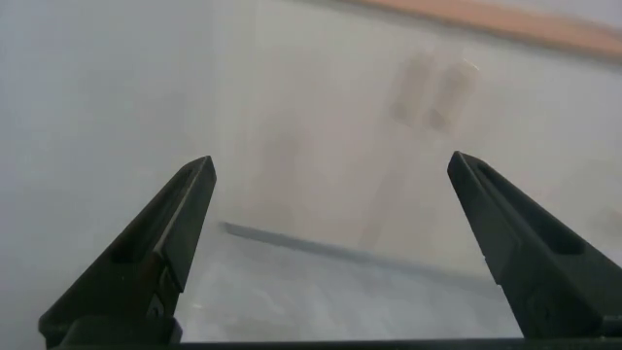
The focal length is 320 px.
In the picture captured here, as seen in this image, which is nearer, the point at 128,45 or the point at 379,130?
the point at 128,45

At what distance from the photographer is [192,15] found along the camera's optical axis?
0.491m

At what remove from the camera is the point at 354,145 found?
2.422 feet

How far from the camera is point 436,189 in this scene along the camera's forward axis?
2.573ft

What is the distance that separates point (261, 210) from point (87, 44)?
2.076ft

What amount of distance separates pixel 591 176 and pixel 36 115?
1007 millimetres

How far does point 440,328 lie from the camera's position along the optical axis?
3.050 ft

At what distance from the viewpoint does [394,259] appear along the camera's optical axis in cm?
95.3

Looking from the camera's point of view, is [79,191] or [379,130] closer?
[79,191]

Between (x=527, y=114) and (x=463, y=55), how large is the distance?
0.645 ft

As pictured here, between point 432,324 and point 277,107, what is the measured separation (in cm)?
78.2

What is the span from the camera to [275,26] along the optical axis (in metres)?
0.610

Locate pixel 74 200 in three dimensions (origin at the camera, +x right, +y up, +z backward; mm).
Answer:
(-259, -22, -339)

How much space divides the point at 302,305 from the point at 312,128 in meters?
0.518

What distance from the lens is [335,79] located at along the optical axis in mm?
653

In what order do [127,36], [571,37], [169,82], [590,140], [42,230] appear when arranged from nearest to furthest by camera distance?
1. [42,230]
2. [127,36]
3. [169,82]
4. [571,37]
5. [590,140]

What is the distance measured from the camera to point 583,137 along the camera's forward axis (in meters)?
0.657

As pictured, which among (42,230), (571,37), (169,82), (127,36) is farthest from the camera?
(571,37)

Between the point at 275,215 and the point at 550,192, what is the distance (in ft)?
2.308

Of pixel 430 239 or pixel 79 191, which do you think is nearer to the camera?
pixel 79 191

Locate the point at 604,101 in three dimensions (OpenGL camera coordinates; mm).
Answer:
(592, 160, -610)

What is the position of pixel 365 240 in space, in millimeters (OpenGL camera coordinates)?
(166, -175, -920)

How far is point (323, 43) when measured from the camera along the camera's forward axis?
0.615 metres
